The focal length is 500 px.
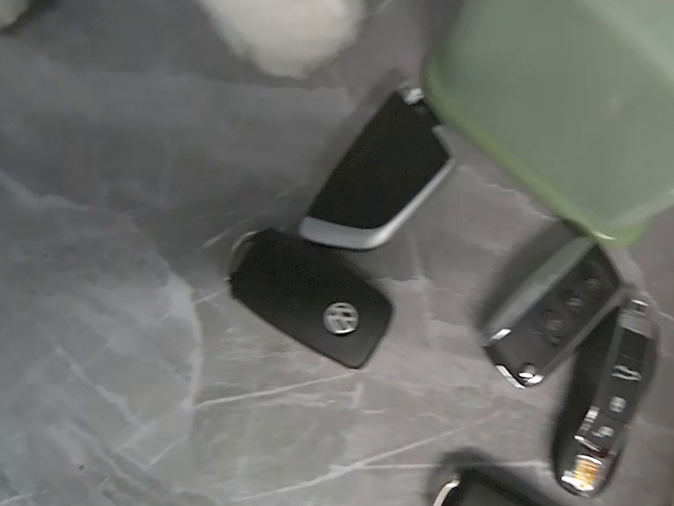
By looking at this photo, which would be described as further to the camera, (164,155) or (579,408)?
(164,155)

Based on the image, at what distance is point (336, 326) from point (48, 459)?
4.77 inches

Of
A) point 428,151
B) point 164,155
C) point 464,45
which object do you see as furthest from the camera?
point 164,155

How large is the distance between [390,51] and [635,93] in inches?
4.86

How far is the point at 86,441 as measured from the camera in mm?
219

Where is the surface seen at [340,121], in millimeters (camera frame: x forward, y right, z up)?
(231, 4, 54)

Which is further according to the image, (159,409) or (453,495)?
(159,409)

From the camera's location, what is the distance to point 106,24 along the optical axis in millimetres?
242

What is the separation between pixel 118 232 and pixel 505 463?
0.187 metres

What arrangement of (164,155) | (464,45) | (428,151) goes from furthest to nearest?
1. (164,155)
2. (428,151)
3. (464,45)

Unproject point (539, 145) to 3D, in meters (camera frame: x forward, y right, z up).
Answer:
(0.188, 0.080, 0.040)

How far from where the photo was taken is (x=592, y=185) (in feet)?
0.603

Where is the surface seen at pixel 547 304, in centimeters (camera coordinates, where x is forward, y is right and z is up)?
(19.6, 8.8, -2.0)

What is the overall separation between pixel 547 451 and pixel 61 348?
0.676 feet

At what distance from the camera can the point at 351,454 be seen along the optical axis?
0.694 ft

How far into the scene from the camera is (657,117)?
5.41 inches

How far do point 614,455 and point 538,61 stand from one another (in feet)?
0.506

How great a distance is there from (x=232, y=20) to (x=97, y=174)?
0.082 meters

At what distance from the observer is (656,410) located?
0.671ft

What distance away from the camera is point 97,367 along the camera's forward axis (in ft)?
0.732

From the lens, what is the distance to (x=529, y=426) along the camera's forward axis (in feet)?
0.681

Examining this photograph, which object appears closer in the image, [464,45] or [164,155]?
[464,45]

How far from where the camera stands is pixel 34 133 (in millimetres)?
237
